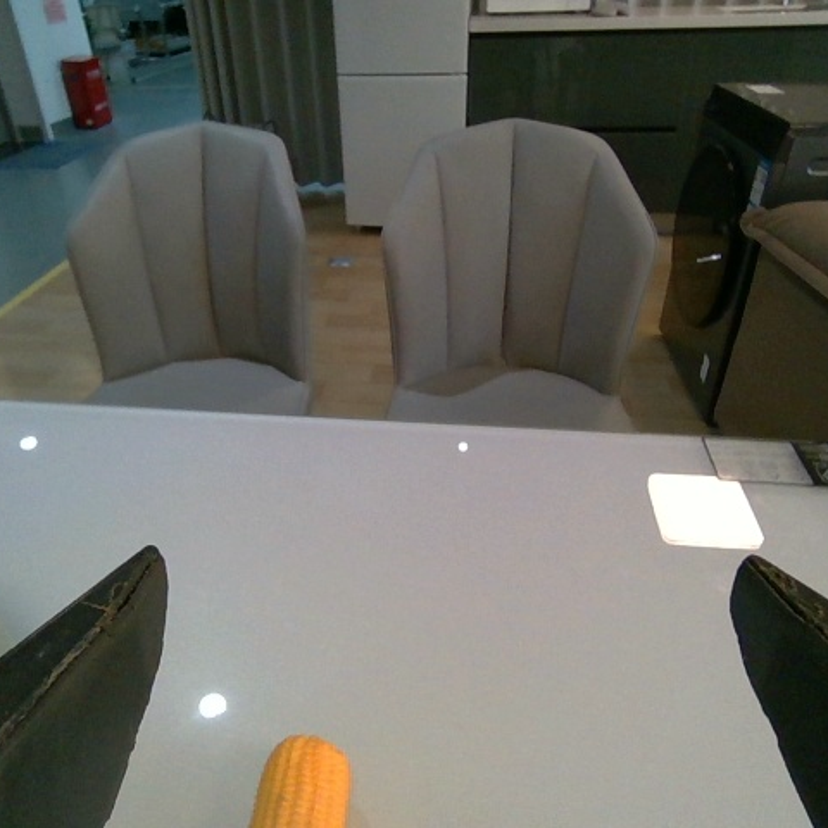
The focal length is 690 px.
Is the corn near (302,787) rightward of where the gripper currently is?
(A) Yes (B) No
B
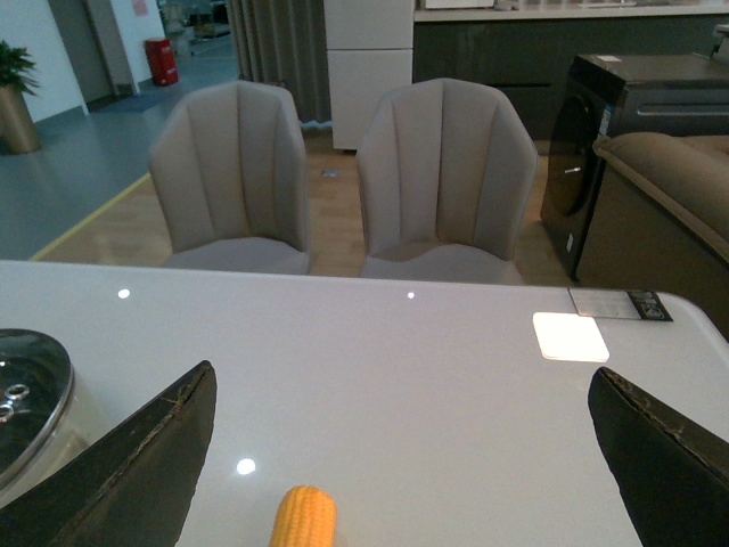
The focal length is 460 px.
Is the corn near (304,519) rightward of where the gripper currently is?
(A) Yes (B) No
B
